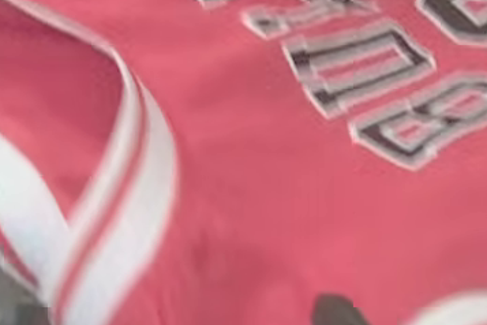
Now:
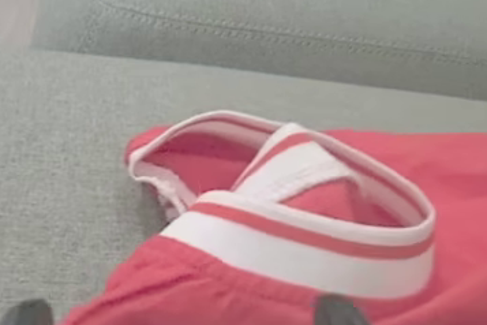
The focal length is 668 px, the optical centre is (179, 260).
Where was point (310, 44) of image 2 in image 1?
out of view
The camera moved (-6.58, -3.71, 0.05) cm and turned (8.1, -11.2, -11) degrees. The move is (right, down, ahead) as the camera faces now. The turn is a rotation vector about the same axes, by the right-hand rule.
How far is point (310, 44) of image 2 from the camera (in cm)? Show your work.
Match in image 1: out of view, so can't triangulate
Depth ≈ 52.4 cm
